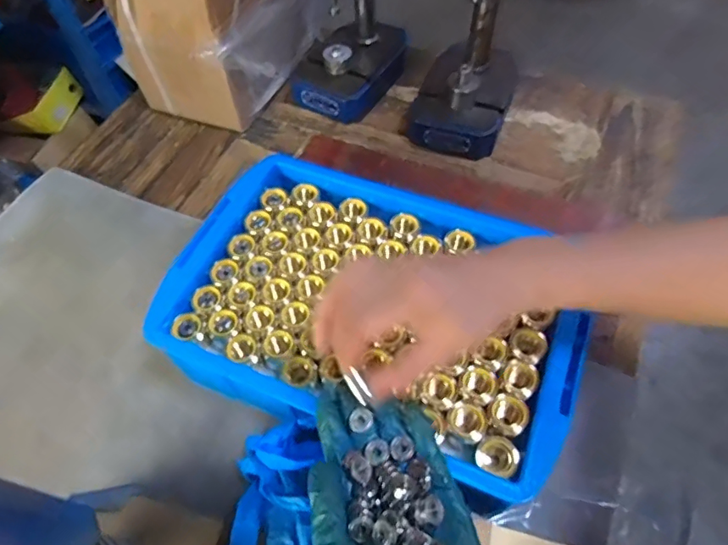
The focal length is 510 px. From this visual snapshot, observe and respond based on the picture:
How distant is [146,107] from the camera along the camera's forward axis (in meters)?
0.776

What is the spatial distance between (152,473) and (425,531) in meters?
0.296

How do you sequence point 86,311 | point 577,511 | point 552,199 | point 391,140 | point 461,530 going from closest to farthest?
point 461,530
point 577,511
point 86,311
point 552,199
point 391,140

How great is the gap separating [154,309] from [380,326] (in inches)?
9.30

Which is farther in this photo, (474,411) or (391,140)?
(391,140)

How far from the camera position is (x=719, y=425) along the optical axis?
1047mm

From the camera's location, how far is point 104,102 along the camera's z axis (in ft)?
4.438

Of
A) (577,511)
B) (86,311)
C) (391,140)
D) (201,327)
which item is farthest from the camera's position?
(391,140)

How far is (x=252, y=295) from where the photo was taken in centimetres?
46.9

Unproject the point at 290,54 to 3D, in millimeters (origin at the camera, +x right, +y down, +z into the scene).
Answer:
(-115, -338, 780)

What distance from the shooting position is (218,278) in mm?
475

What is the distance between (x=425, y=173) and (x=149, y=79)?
426mm

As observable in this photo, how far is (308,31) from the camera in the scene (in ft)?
2.685

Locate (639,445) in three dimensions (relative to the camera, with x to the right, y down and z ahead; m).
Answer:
(0.561, 0.354, 1.054)

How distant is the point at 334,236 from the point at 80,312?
0.308m

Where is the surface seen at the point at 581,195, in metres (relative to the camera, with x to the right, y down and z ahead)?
(0.276, -0.099, 0.653)

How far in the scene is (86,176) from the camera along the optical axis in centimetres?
68.9

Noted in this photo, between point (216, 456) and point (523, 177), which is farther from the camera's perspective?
point (523, 177)

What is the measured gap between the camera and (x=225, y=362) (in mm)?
419

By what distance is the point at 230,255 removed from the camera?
48.8 cm

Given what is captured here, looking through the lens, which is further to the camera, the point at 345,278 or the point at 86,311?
the point at 86,311

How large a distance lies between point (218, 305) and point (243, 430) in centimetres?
12.3

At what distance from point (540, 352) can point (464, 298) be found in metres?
0.173
